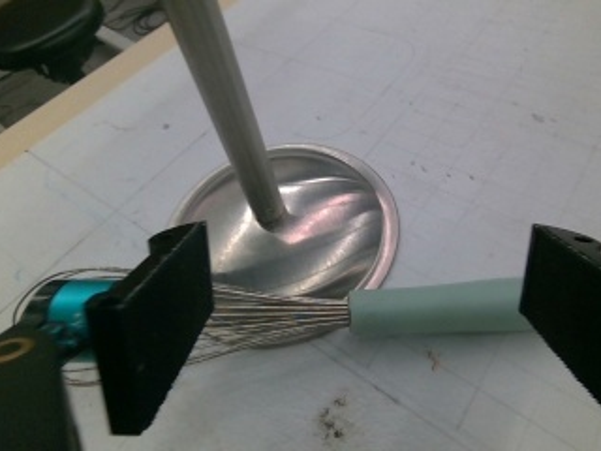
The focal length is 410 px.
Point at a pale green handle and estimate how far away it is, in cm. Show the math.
Location: (472, 305)
Edges: (440, 285), (441, 331)
Size in pixels = sqrt((441 - 440)**2 + (331 - 285)**2) = 46 px
Actual size ~ 2.1 cm
Distance from the camera = focal length * actual size / size in pixels = 410 * 2.1 / 46 = 18.7 cm
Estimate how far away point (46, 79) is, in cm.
163.2
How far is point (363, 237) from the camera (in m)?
0.238
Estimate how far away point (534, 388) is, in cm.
18.3
